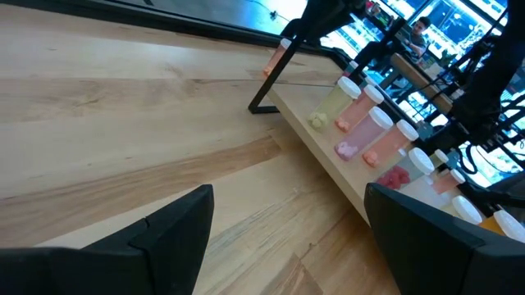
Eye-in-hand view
1. Which side of the frame, right or left, is free of the white cap @ x=420, y=159?
left
2. To remove the white cap @ x=420, y=159 from the shot by discarding one half, left or right, which half goes?
right
3. Which sideways direction, left or right, would bring the gripper nearer to the pink bottle @ x=376, y=123 as the camera sees it?
right
